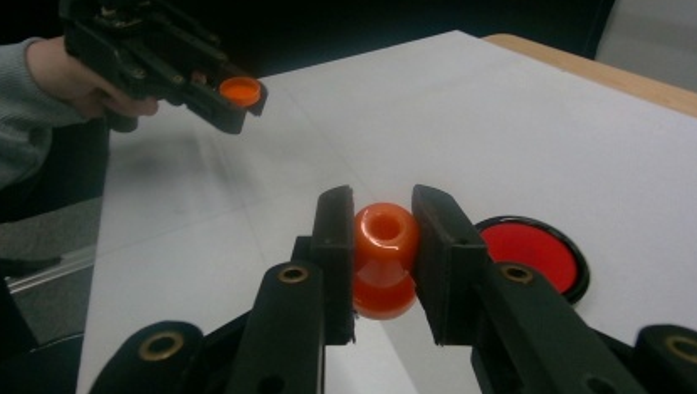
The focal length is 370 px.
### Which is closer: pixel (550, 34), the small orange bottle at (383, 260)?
the small orange bottle at (383, 260)

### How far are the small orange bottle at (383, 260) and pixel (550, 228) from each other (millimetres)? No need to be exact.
approx. 170 millimeters

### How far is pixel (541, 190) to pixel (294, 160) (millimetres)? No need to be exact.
approx. 201 millimeters

